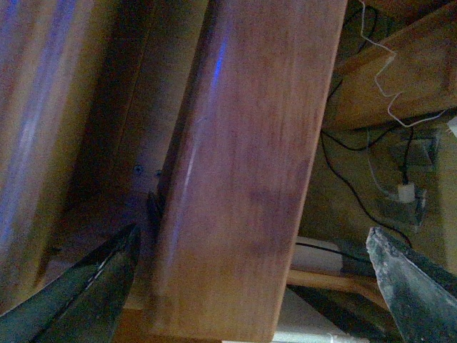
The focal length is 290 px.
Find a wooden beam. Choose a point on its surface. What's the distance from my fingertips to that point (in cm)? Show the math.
Where the fingertips would meet: at (253, 235), depth ≈ 10.2 cm
Wooden beam: at (243, 165), depth ≈ 9.3 cm
Ahead = object depth - fingertip depth = 9.3 - 10.2 = -0.9 cm
Right of the fingertips ≈ -0.4 cm
Down from the fingertips ≈ -2.5 cm
Distance = √(ahead² + right² + down²) = √((-0.9)² + (-0.4)² + (-2.5)²) = 2.7 cm
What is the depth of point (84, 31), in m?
0.08
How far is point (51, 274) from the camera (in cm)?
9.0
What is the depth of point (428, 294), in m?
0.07
